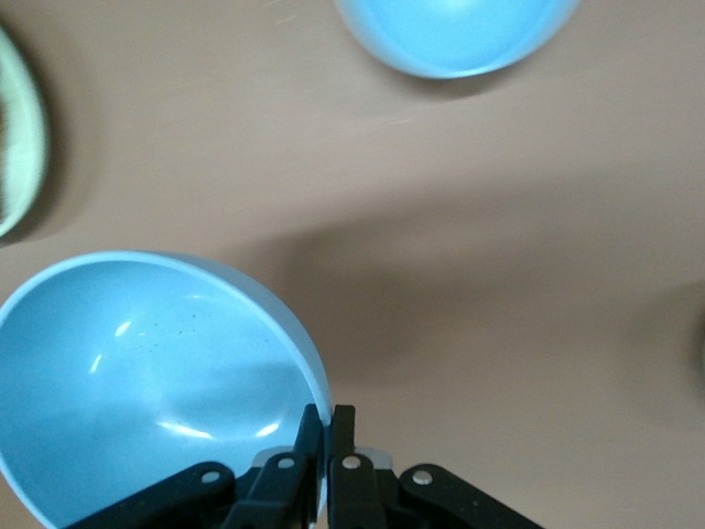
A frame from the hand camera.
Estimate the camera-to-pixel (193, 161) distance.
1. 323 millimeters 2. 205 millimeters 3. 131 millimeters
1
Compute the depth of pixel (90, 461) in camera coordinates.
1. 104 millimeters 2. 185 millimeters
2
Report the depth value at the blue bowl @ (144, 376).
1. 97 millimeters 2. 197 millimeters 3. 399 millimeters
2
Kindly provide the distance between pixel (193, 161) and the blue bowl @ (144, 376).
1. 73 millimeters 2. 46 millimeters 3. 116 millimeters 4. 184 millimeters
4
